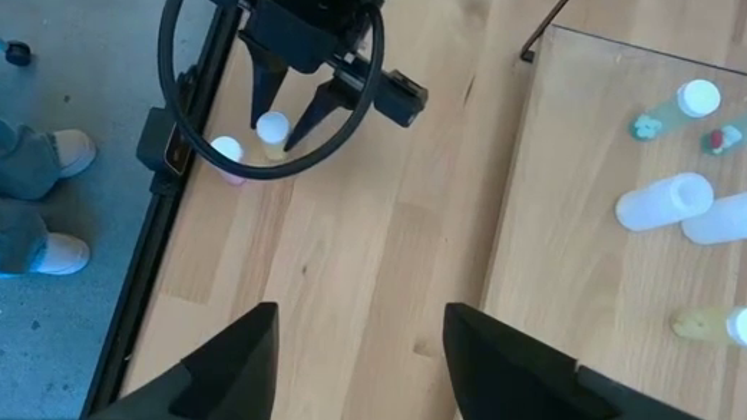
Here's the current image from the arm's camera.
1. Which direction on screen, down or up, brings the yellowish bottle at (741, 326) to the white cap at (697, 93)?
Up.
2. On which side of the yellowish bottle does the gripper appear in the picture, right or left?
Left.
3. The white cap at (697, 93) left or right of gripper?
Right.
